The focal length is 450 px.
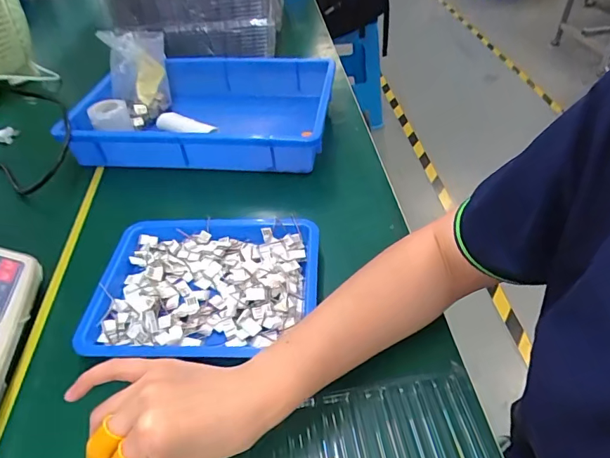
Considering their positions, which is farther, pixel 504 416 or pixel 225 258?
pixel 504 416

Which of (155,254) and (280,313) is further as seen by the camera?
(155,254)

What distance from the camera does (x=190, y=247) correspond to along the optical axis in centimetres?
49.5

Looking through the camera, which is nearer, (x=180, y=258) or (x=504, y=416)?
(x=180, y=258)

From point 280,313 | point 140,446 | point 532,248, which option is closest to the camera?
point 140,446

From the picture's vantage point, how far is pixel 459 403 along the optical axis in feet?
1.196

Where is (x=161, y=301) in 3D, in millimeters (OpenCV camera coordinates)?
(-142, 72, 446)

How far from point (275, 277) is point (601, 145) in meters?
0.300

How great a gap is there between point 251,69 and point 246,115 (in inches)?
3.32

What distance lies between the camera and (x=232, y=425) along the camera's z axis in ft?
0.963

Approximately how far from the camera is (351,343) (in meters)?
0.348

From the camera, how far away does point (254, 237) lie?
0.510 meters

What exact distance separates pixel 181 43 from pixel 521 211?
0.752 m

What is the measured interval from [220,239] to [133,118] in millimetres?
318

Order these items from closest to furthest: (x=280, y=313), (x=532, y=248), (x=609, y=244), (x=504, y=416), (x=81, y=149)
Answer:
(x=609, y=244) < (x=532, y=248) < (x=280, y=313) < (x=81, y=149) < (x=504, y=416)

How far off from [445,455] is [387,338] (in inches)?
3.74

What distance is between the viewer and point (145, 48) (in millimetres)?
683

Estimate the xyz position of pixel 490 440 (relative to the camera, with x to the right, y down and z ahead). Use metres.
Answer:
(0.144, 0.164, 0.350)

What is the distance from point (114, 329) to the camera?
1.400ft

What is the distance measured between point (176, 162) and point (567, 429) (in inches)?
21.12

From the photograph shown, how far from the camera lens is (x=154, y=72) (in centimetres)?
72.3

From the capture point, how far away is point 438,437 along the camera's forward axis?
0.350m

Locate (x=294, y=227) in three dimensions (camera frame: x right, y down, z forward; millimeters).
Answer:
(-12, -1, 500)
